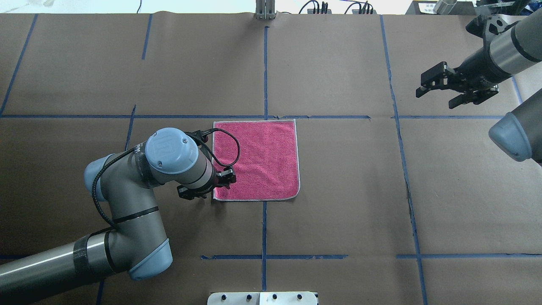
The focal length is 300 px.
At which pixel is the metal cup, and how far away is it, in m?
(442, 7), 1.079 m
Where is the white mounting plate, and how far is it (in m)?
(288, 298), 0.710 m
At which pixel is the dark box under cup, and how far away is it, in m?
(437, 7), 1.090 m
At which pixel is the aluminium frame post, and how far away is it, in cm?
(265, 9), 99.2 cm
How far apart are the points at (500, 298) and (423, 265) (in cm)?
19.6
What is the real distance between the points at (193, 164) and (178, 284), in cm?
38.5
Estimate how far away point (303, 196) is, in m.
0.813
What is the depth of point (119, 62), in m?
0.966
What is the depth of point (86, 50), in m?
0.977
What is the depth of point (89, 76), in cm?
94.0
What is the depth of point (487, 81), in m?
0.554
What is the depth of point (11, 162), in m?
0.829
